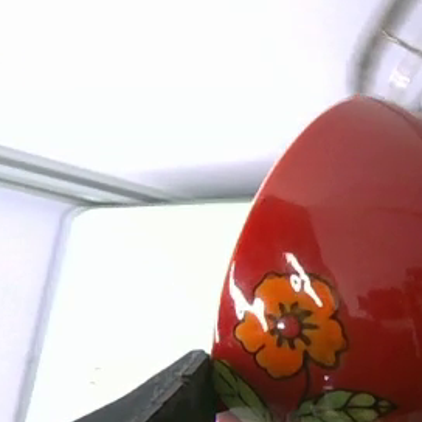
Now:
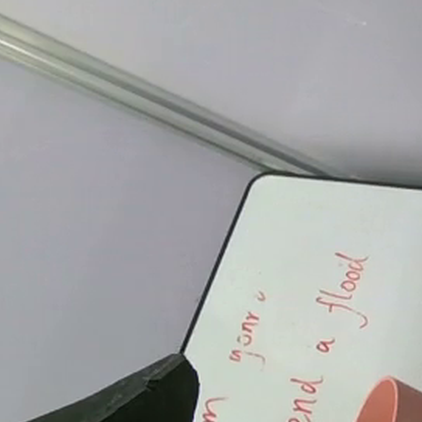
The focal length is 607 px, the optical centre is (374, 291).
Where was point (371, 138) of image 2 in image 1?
[197, 156]
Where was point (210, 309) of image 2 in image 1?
[46, 369]
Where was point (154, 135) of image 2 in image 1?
out of view
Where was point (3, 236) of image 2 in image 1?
out of view
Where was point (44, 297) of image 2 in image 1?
out of view
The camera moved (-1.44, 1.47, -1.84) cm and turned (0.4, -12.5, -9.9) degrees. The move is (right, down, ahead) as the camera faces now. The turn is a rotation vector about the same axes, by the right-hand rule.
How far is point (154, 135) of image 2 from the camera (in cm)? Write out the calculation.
Same point in image 1: out of view, so can't triangulate
Depth ≈ 69.1 cm
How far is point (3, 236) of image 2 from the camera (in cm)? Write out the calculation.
Same point in image 1: out of view, so can't triangulate
Depth ≈ 59.8 cm
